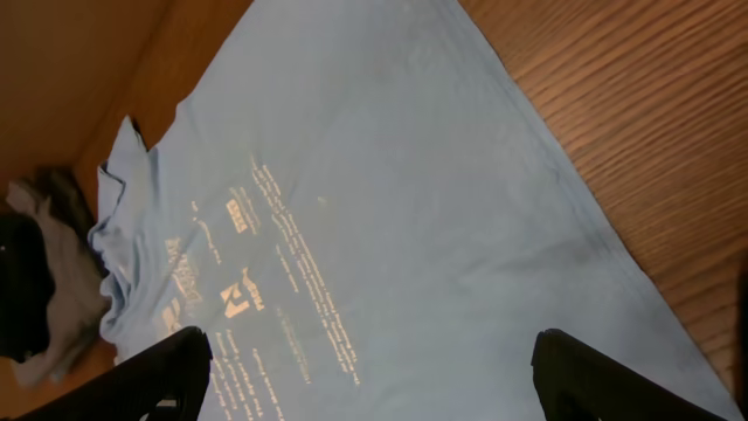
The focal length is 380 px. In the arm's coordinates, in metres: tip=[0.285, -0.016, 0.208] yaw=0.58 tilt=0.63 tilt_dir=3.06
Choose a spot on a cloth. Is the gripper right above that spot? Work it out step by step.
Cloth: pixel (354, 221)
Going straight down, the gripper lands at: (516, 241)
Error right in the picture ≈ -0.147 m
Error up in the picture ≈ 0.008 m
Picture right, in the arm's axes = (cos(yaw), sin(yaw)) = (cos(0.58), sin(0.58)) = (0.836, 0.548)
Picture up, in the arm's axes = (-sin(yaw), cos(yaw)) = (-0.548, 0.836)
Move = error right * picture right + error up * picture up = -0.147 * (0.836, 0.548) + 0.008 * (-0.548, 0.836) = (-0.127, -0.074) m
Target = tip + move = (0.285, -0.016) + (-0.127, -0.074) = (0.158, -0.090) m
Length of the move = sqrt((-0.127)^2 + (-0.074)^2) = 0.147 m
Lined up (within 0.02 m)? 0.147 >= 0.02, so no
